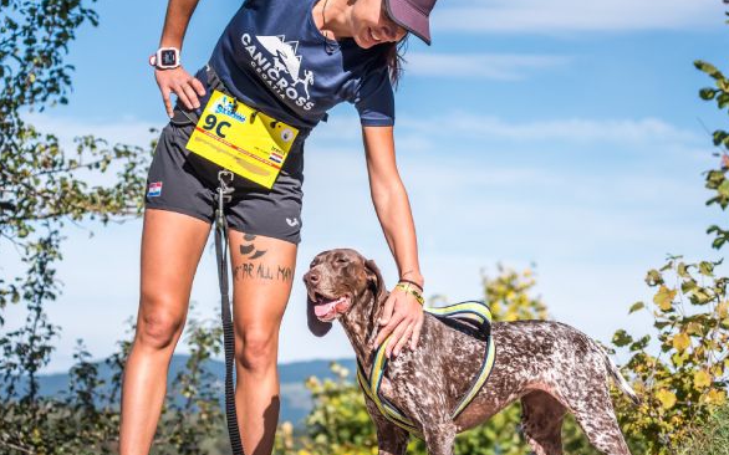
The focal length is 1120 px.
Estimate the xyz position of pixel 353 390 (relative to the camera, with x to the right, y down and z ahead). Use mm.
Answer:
(-107, 1659, 11325)

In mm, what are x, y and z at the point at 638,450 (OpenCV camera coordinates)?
(2216, 1805, 8916)

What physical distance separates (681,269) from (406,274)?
10.2 feet

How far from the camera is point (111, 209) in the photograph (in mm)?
8608

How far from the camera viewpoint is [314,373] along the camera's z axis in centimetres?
1165

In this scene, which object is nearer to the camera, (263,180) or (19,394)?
(263,180)

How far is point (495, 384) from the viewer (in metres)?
5.13

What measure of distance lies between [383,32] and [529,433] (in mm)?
2313

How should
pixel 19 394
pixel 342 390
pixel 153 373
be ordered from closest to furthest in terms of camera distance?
pixel 153 373, pixel 19 394, pixel 342 390

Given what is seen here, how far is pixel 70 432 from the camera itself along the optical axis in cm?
892

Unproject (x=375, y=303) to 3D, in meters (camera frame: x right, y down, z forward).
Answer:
(0.05, 0.34, 4.89)

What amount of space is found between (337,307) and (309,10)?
1.24 meters

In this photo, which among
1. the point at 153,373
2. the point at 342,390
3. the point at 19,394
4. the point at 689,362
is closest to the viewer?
the point at 153,373

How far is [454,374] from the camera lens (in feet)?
16.6

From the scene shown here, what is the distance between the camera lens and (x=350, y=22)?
4425 millimetres

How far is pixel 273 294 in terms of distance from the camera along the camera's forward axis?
469 centimetres

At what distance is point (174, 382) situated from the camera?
9.58 metres

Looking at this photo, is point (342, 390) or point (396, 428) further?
point (342, 390)

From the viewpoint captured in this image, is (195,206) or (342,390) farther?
(342,390)

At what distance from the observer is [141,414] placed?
180 inches

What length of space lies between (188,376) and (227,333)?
203 inches

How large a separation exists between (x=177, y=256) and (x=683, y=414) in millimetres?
3794

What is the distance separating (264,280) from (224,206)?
0.35 m
